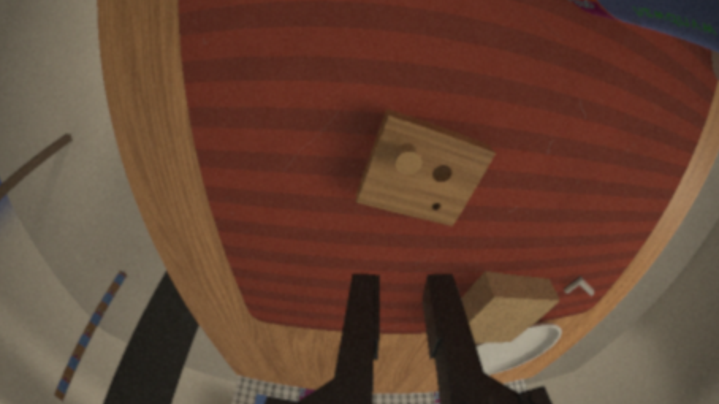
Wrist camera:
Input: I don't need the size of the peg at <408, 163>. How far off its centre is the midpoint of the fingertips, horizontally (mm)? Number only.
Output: 14
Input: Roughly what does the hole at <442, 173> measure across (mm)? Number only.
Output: 11
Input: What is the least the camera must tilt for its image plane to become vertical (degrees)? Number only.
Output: 53
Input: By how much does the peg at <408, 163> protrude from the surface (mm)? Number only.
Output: 9
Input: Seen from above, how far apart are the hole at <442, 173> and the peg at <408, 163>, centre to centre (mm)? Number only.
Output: 23
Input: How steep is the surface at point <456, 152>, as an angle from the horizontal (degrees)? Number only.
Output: 0
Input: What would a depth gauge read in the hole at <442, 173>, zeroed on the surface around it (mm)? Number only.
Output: 6
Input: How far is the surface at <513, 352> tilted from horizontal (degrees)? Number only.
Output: 2
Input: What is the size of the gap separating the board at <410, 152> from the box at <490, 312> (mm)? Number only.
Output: 75
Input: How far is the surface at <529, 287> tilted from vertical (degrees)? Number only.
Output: 0
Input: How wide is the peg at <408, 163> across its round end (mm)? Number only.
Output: 13
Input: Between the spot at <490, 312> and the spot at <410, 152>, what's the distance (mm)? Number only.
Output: 162
